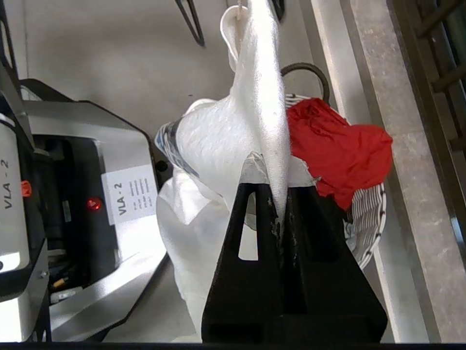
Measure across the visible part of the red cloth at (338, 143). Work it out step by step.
Physical span ≈ 20.5 cm
Edge pixels: (305, 100), (371, 186)
Apparent span = √((371 - 305)² + (186 - 100)²) = 108 px
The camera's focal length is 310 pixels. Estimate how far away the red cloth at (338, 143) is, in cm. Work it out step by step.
Depth = focal length × physical span / apparent span = 310 × 20.5 / 108 = 58.8 cm
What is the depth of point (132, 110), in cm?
89.1
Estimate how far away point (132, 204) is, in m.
0.613
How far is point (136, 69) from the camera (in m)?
0.920
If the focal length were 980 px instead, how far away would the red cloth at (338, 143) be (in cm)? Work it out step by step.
Depth = focal length × physical span / apparent span = 980 × 20.5 / 108 = 186.0 cm
